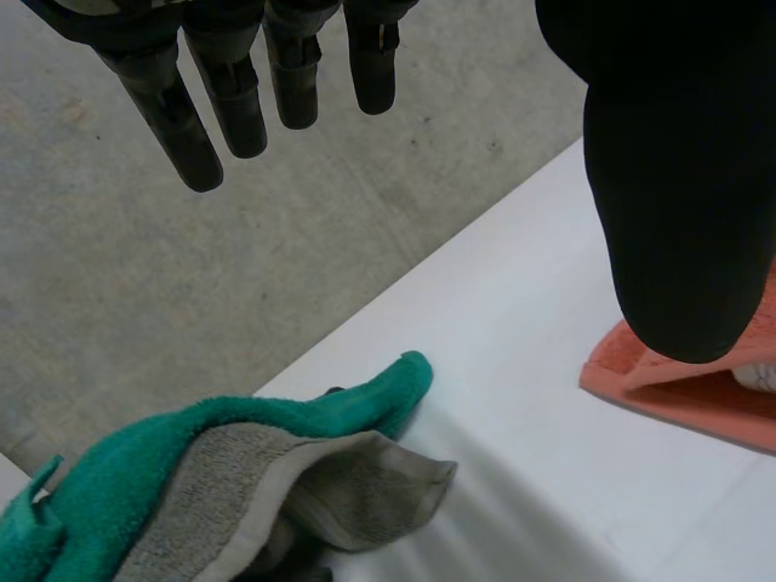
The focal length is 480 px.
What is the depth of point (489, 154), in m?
0.748
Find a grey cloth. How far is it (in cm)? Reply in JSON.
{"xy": [255, 490], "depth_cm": 22.7}
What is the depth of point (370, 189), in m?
0.691
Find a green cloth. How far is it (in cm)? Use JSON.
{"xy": [103, 503], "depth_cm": 22.9}
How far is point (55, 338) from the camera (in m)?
0.582
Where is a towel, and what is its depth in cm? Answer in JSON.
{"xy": [699, 397], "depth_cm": 23.4}
